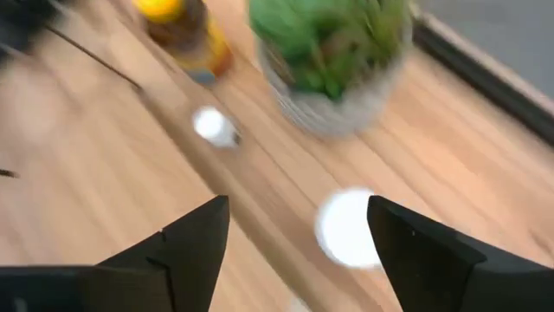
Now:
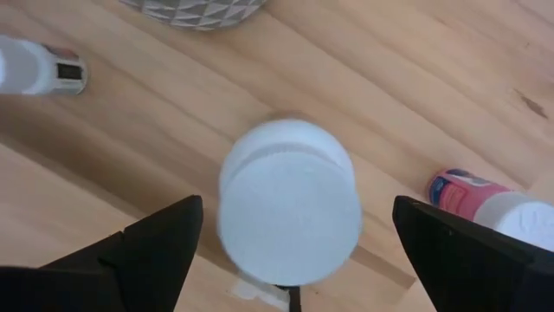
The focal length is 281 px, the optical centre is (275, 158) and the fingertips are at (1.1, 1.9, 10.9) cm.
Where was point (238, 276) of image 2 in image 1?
[295, 294]
